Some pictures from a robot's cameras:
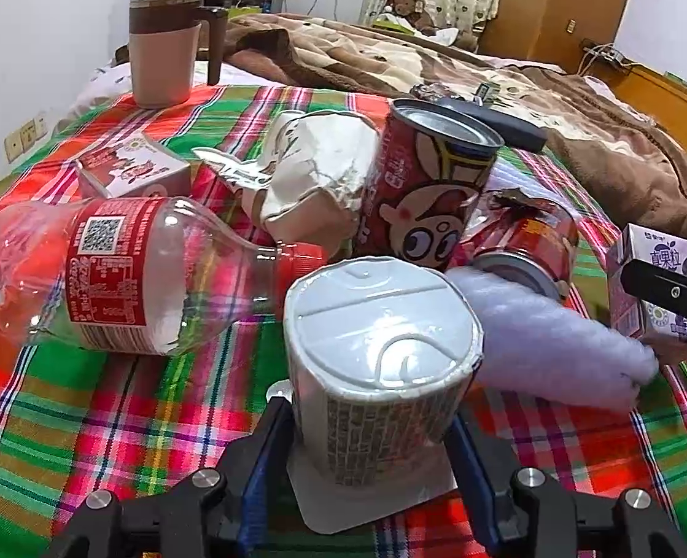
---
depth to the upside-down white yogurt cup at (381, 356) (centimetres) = 7.9
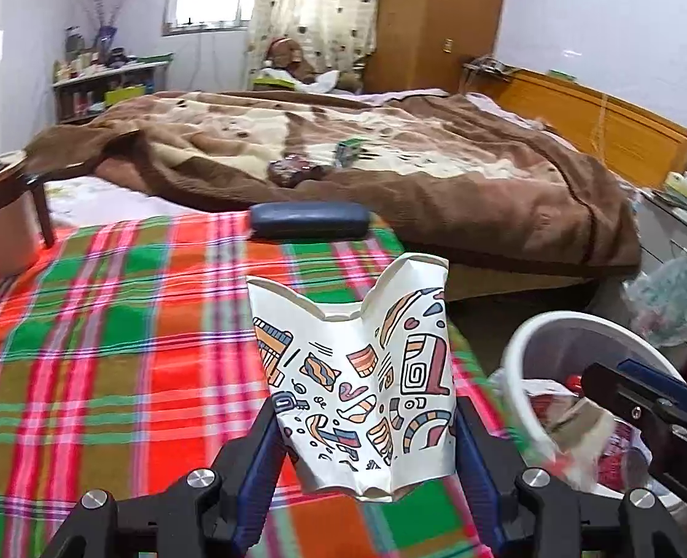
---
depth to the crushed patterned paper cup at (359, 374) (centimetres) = 11.7
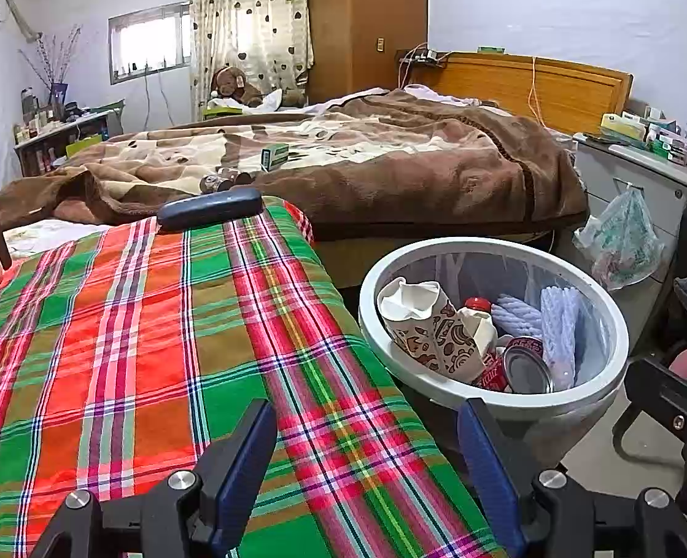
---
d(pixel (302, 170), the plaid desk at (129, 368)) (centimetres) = 71.5
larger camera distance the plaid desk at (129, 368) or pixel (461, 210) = pixel (461, 210)
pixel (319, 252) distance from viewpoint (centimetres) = 78.3
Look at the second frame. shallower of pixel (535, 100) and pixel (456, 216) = pixel (456, 216)
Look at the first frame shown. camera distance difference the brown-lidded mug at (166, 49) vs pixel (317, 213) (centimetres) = 15.4
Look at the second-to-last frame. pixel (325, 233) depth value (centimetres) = 43.9
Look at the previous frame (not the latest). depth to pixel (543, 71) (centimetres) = 157.6
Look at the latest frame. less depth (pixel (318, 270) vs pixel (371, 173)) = pixel (318, 270)
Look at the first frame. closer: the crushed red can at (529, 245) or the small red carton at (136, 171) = crushed red can
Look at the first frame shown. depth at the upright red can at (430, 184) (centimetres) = 14.2
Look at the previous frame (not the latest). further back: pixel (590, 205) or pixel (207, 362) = pixel (590, 205)
